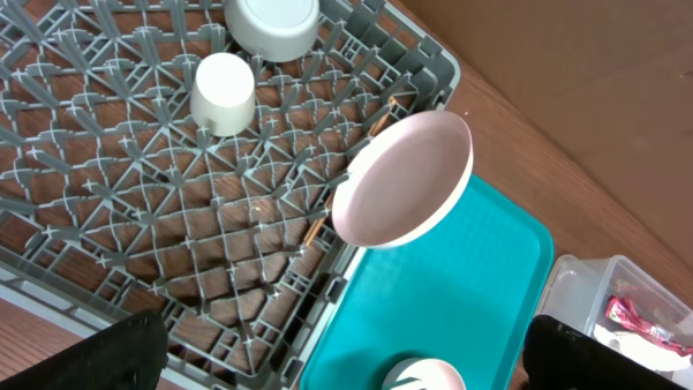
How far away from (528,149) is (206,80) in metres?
0.543

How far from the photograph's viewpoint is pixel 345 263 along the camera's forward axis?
0.436m

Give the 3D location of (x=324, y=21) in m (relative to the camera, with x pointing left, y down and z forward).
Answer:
(0.031, -0.245, 0.529)

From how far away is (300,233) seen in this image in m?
0.500

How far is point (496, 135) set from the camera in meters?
0.638

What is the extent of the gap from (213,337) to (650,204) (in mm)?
772

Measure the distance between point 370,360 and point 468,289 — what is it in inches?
7.45

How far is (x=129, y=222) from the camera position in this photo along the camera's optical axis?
43.1 centimetres

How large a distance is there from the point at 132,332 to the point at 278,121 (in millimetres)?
451

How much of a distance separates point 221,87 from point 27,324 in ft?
1.065

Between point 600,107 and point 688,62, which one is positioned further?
point 600,107

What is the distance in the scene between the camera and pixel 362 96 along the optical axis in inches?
21.27

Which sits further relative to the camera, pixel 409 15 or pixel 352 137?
pixel 409 15

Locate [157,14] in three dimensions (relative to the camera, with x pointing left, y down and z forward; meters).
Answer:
(0.243, -0.232, 0.478)

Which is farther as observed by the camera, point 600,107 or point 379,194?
point 600,107

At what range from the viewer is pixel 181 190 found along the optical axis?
0.456 meters

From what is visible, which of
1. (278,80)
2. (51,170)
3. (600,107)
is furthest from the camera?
(600,107)

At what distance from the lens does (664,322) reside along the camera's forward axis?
660mm

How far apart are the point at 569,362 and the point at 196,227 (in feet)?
1.464

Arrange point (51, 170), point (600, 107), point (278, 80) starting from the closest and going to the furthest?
point (51, 170)
point (278, 80)
point (600, 107)

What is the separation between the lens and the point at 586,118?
23.68 inches

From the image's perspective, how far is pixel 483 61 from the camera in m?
0.621

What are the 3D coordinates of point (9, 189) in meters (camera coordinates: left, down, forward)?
(0.365, -0.006, 0.402)
